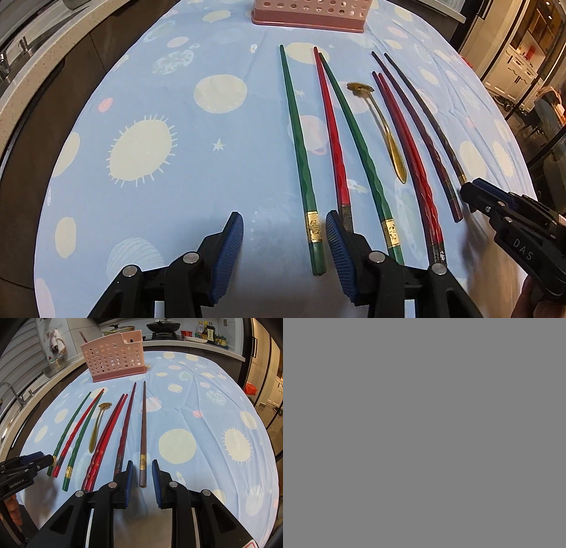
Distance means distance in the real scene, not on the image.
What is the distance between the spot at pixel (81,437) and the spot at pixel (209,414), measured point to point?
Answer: About 227 mm, straight-line.
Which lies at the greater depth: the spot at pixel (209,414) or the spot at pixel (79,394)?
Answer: The more distant is the spot at pixel (79,394).
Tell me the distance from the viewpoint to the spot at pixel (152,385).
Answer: About 240 mm.
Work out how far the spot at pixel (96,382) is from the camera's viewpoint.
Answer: 310 mm or so.
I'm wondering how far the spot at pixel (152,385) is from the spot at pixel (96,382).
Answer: About 199 mm.
